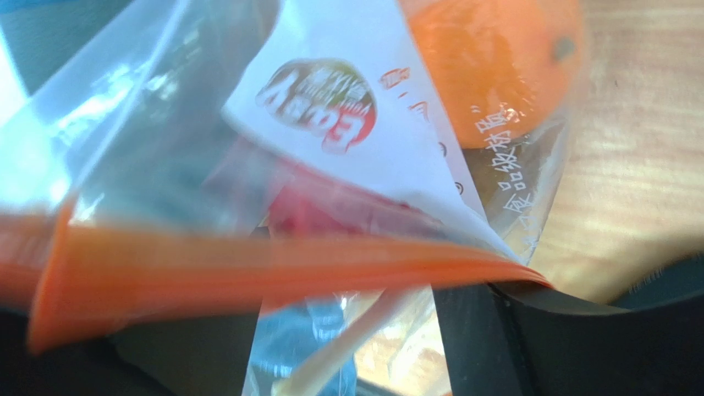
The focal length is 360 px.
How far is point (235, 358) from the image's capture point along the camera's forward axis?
4.26 inches

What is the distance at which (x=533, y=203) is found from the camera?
0.213m

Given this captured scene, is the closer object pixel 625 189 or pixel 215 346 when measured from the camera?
pixel 215 346

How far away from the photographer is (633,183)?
19.1 cm

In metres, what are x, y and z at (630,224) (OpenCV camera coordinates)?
(0.160, 0.015, 0.199)

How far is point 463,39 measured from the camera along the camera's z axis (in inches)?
7.38

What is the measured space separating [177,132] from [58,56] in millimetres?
55

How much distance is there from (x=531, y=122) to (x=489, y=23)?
5.9 cm

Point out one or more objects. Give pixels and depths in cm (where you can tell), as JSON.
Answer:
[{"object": "orange fruit", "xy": [496, 66], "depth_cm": 18.9}, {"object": "zip strip", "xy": [248, 264]}]

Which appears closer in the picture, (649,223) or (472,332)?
(472,332)

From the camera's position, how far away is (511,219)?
21.7 cm

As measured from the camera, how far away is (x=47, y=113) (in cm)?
16.1

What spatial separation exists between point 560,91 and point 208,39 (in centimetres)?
18.6

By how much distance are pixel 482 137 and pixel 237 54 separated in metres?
0.141

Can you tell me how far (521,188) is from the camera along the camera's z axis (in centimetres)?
21.1

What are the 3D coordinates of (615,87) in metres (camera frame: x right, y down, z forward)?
(0.137, -0.056, 0.179)

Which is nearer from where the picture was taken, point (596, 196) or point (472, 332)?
point (472, 332)

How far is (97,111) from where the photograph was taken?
0.168 m
